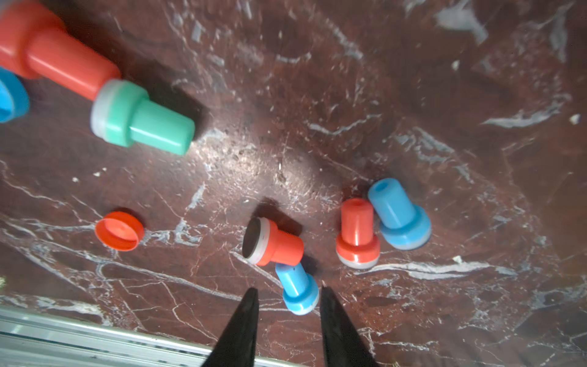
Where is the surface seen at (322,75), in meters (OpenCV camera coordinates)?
(0.016, -0.047, 0.098)

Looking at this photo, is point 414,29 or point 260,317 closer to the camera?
point 414,29

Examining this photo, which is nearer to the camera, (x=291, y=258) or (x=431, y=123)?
(x=431, y=123)

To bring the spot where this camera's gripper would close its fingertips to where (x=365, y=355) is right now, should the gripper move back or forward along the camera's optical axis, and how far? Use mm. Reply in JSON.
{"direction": "back", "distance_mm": 35}

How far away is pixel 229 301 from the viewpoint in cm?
18.2

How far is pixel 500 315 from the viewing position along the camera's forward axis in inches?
7.59

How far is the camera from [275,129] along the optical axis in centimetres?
11.0

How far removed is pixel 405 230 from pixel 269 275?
106 millimetres

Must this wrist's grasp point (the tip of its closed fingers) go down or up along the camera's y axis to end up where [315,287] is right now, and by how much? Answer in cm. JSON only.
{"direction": "down", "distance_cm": 2.2}

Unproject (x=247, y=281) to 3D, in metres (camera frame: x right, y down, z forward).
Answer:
(-0.034, 0.077, 0.169)

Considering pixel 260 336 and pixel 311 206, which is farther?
pixel 260 336

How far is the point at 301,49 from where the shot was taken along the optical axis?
0.09 m

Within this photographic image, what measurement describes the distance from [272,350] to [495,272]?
8.58 inches

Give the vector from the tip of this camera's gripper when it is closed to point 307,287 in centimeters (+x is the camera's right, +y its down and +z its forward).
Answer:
(1.2, 2.0, 5.0)

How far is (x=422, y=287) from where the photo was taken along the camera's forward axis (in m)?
0.17

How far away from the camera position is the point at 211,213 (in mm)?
136

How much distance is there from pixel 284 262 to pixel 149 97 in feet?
0.37

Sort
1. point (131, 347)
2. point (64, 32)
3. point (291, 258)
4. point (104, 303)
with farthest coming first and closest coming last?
1. point (131, 347)
2. point (104, 303)
3. point (291, 258)
4. point (64, 32)

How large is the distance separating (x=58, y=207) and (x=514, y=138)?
278 millimetres

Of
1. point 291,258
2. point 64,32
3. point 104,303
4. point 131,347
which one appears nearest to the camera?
point 64,32

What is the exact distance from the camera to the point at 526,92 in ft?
0.33

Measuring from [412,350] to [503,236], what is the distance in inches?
6.21

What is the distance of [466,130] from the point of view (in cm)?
11.0

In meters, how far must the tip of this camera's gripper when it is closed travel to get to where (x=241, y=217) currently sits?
0.06

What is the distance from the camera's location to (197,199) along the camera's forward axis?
131 millimetres

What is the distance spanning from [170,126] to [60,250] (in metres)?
0.15

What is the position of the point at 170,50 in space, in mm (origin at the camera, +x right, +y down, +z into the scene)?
(-53, -55, 93)
